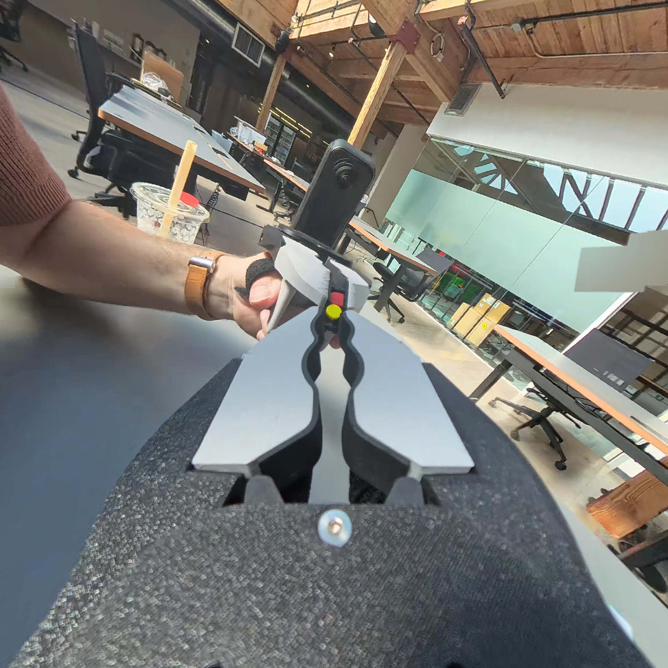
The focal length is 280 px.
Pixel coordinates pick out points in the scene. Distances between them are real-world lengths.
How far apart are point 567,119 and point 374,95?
8.052 feet

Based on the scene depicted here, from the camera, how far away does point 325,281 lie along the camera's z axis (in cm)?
14.7

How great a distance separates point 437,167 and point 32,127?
16.841 ft

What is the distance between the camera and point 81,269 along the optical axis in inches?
10.94

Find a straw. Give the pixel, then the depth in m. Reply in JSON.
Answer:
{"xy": [169, 213], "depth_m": 0.374}

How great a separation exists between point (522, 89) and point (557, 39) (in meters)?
0.545

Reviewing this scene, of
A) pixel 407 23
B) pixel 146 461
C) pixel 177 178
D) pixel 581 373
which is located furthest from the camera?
pixel 407 23

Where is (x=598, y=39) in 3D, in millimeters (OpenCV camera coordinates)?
(2811, -3133, 2981)

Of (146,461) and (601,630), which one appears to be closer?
(601,630)

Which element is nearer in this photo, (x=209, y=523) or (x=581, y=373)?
(x=209, y=523)

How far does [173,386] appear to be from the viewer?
0.303 metres

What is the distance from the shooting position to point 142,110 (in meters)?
1.835

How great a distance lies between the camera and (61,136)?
2878 millimetres

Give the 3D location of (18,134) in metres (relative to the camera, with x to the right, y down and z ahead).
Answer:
(-0.258, -0.163, 0.229)

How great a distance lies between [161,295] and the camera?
295mm

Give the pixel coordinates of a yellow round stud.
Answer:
[333,311]

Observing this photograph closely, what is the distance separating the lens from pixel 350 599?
4.1 cm

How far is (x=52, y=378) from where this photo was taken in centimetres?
25.1

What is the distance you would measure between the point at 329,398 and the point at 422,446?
35.6cm
